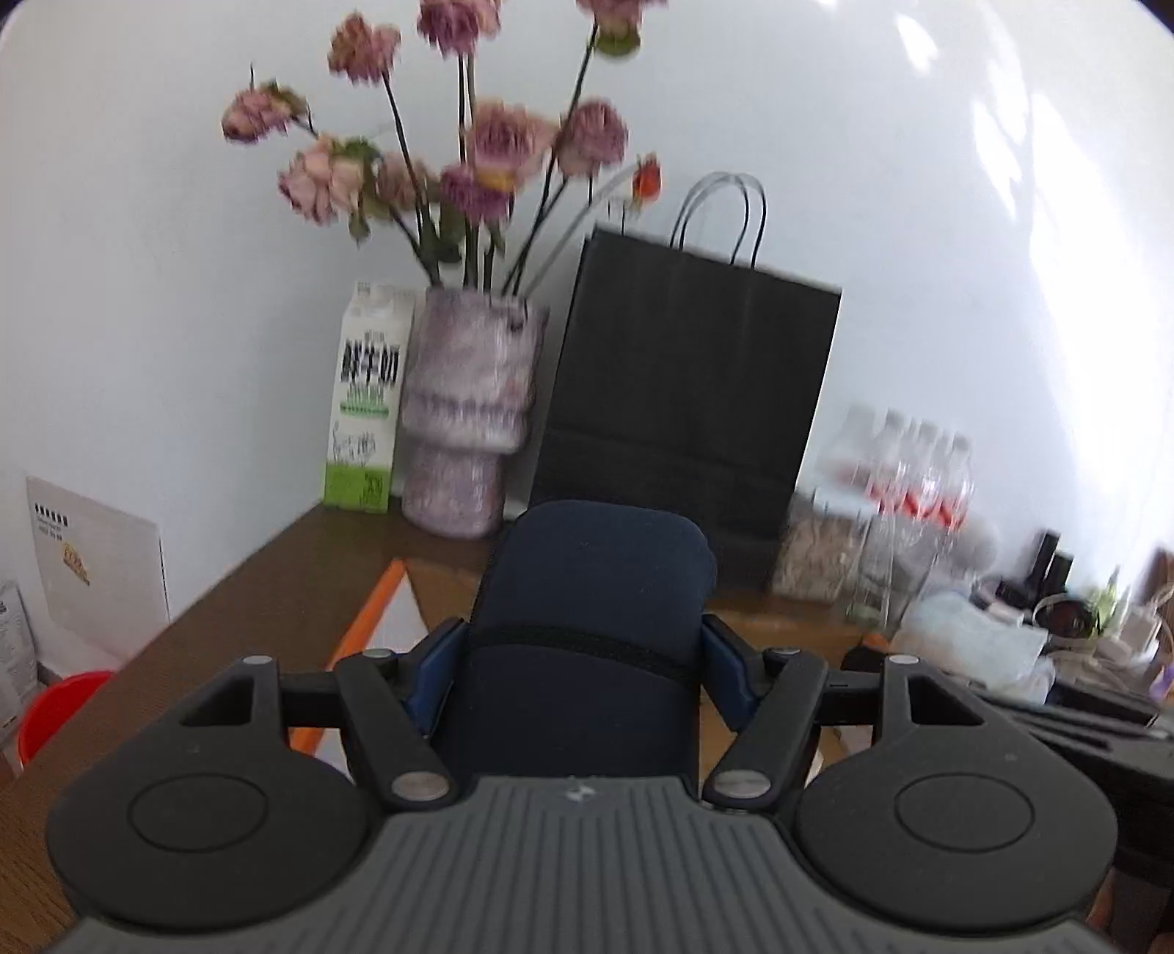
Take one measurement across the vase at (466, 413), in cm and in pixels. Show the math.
Real span ≈ 12.6 cm
Edge pixels: (402, 403), (527, 424)
Span in the image = sqrt((527 - 402)^2 + (424 - 403)^2) = 127 px
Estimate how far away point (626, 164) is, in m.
0.528
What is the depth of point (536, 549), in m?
0.149
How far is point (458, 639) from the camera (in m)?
0.127
